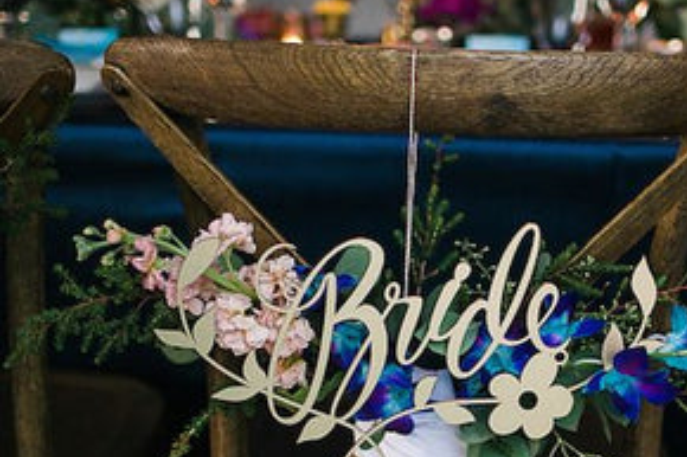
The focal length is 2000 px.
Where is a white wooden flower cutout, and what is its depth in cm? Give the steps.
Location: (529, 398)
Edges: (498, 434), (557, 356)
Apparent span = sqrt((557 - 498)^2 + (434 - 356)^2) = 98 px
True span: about 8.0 cm
Depth = focal length * true span / apparent span = 2000 * 8.0 / 98 = 163.3 cm
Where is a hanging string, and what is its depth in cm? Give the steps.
Location: (411, 169)
Edges: (406, 294), (413, 46)
Apparent span = sqrt((413 - 406)^2 + (294 - 46)^2) = 248 px
True span: about 20.5 cm
Depth = focal length * true span / apparent span = 2000 * 20.5 / 248 = 165.3 cm
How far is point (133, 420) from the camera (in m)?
2.07
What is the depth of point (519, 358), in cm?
167.0
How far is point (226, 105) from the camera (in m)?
1.65
